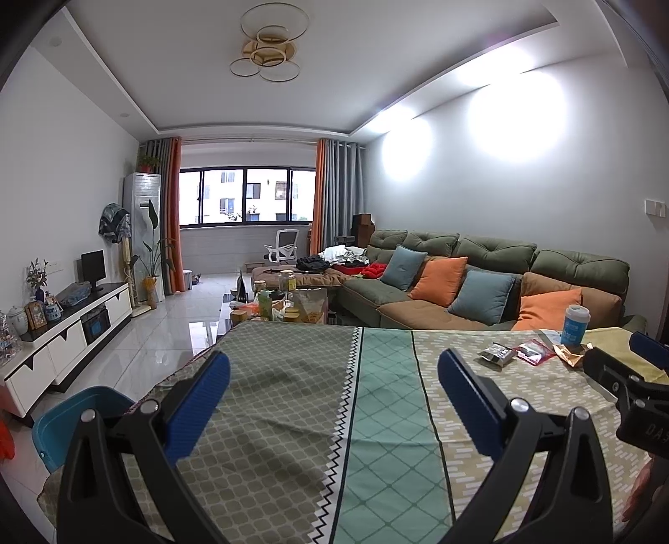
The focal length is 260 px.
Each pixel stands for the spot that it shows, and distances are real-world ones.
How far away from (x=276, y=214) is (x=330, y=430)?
4.87 meters

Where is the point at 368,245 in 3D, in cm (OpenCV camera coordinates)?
(41.7, -42.9, 323.9)

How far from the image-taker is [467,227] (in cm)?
209.2

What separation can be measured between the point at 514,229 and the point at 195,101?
3336 millimetres

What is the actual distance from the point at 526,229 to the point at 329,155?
295.5 cm

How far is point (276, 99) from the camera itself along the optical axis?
230.3cm

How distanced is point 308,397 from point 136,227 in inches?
130.43

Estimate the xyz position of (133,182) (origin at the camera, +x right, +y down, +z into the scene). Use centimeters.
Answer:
(-248.4, -117.9, 226.7)

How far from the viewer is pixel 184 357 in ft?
5.24

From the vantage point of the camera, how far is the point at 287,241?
13.773ft

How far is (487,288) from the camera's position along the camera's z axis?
1.40 m

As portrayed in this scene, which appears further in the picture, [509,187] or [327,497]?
[509,187]

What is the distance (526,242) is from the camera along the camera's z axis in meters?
1.41

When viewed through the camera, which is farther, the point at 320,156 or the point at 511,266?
the point at 320,156

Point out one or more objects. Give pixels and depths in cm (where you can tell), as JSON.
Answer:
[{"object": "blue bin", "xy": [73, 423]}, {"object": "cluttered coffee table", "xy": [276, 306], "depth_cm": 126.7}, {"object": "white TV cabinet", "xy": [63, 335]}]

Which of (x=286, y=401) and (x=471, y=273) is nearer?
(x=286, y=401)

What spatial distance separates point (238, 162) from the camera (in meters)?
4.15

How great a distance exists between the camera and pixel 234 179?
4.35 m
